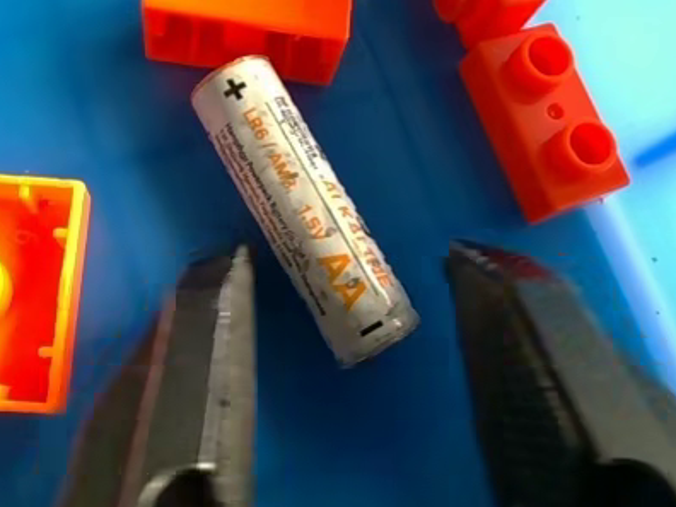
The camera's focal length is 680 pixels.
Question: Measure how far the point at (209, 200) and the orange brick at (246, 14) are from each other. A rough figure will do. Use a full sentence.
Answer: The Euclidean distance from the point at (209, 200) to the orange brick at (246, 14) measures 3 centimetres.

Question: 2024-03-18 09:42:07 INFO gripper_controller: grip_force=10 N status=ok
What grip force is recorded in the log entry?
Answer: 10 N

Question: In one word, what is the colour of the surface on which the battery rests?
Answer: Blue

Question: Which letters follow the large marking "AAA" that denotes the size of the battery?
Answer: The size marking reads "AA", not "AAA".

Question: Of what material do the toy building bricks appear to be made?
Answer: The toy building bricks appear to be made of plastic.

